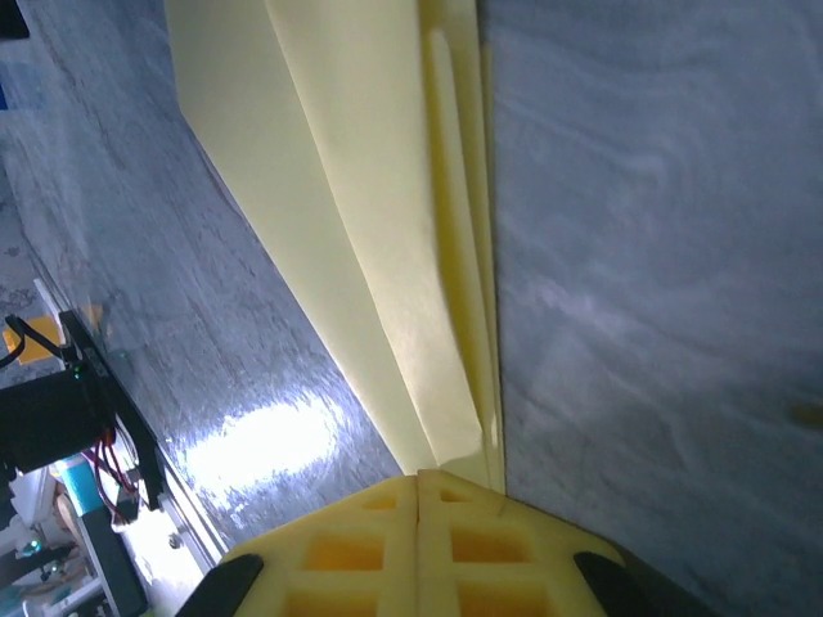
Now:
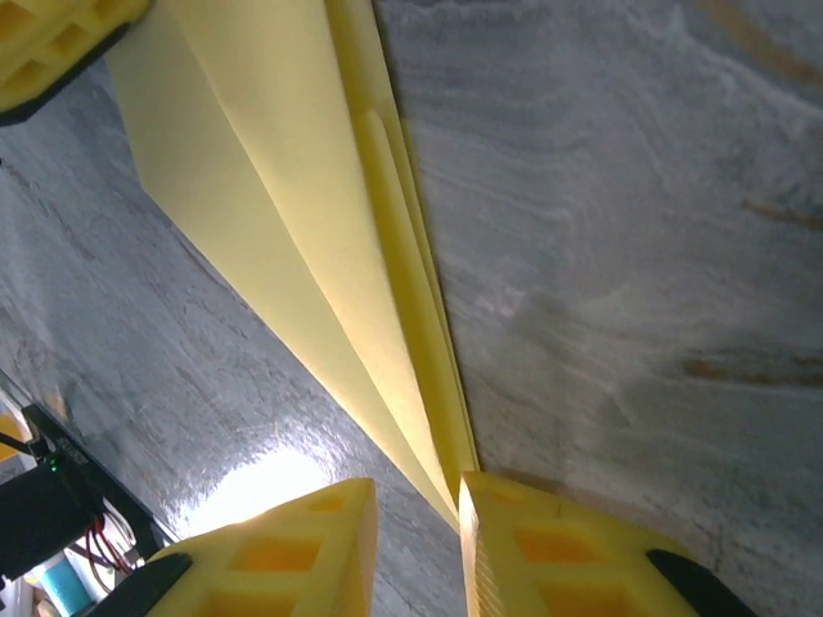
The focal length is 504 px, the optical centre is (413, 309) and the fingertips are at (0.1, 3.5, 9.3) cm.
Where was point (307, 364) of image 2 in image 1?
[310, 315]
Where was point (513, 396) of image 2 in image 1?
[538, 400]
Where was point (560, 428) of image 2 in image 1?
[588, 452]
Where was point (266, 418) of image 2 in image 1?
[264, 367]
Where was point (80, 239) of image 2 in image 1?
[114, 146]
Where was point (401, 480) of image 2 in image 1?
[391, 464]
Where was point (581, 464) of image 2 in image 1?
[607, 502]
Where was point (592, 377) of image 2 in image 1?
[645, 395]
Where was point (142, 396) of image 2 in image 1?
[156, 321]
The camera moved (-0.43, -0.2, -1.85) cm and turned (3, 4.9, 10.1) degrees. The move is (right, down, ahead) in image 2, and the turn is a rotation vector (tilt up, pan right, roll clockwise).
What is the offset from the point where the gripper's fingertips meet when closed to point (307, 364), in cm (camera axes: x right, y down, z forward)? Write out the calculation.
Same point in image 1: (310, 315)
Lens distortion: small
Corrected for the turn = (310, 315) rotated by (-3, -4.9, -10.1) degrees = (269, 364)
Disparity in x = 269 - 307 = -38 px
Pixels from centre = 269 - 413 = -144 px
Depth = (focal length · move right - pixels from centre · move ahead) / disparity = (504 · (-0.43) - (-144) · (-1.85)) / (-38) = (-216.72 - 266.4) / (-38) = -483.12 / (-38) = 12.7 cm
Right of the camera = (x - centre x) · depth / focal length = (307 - 413) · 12.7 / 504 = -2.7 cm
Down from the camera = (y - centre y) · depth / focal length = (364 - 309) · 12.7 / 504 = 1.4 cm
Offset = (right, down, depth) - fingertips = (-2.7, 1.4, 12.7) - (0.1, 3.5, 9.3) = (-2.8, -2.1, 3.4) cm
Is that point where the fingertips would close? no
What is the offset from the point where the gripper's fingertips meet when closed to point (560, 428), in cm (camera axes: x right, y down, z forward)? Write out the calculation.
Same point in image 1: (588, 452)
Lens distortion: small
Corrected for the turn = (588, 452) rotated by (-3, -4.9, -10.1) degrees = (567, 447)
Disparity in y = 447 - 428 = 19 px
Pixels from centre = 447 - 309 = 138 px
Depth = (focal length · move down - pixels from centre · move ahead) / disparity = (504 · (-0.2) - 138 · (-1.85)) / 19 = (-100.8 - (-255.3)) / 19 = 154.5 / 19 = 8.1 cm
Right of the camera = (x - centre x) · depth / focal length = (560 - 413) · 8.1 / 504 = 2.4 cm
Down from the camera = (y - centre y) · depth / focal length = (428 - 309) · 8.1 / 504 = 1.9 cm
Offset = (right, down, depth) - fingertips = (2.4, 1.9, 8.1) - (0.1, 3.5, 9.3) = (2.3, -1.6, -1.2) cm
Is that point where the fingertips would close? no
